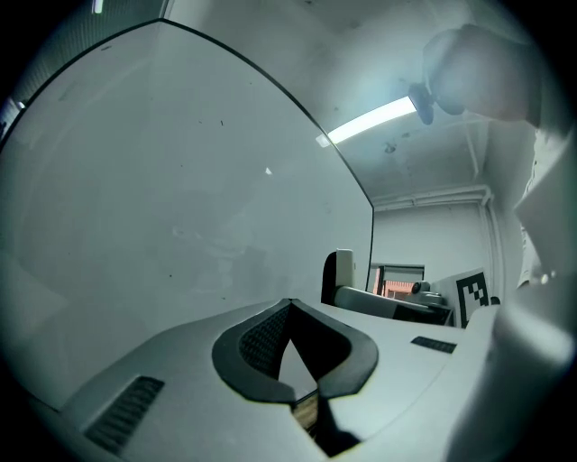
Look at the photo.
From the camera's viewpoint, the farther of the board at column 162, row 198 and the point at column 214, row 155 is the point at column 214, row 155.
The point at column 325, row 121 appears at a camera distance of 204 cm.
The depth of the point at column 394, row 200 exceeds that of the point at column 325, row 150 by 171 cm.
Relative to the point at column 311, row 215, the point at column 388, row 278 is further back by 181 cm.
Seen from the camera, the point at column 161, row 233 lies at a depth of 13 cm.
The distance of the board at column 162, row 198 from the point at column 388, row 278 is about 300 cm.
